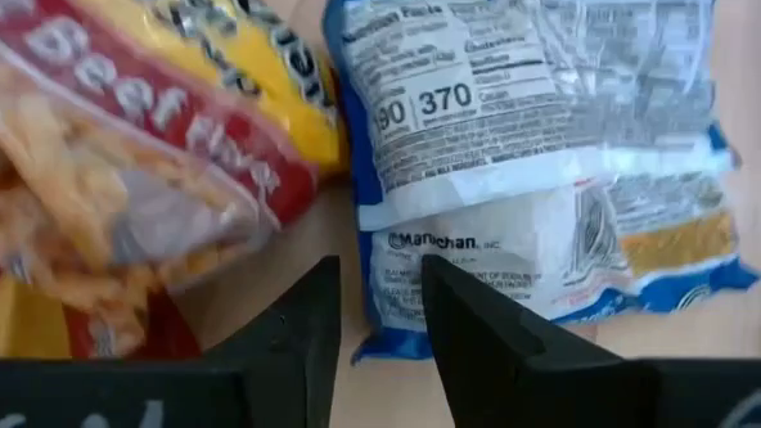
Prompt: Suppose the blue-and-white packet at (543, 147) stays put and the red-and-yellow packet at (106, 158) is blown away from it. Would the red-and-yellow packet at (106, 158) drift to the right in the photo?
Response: no

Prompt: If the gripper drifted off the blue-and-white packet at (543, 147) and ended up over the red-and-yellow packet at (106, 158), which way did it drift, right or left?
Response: left

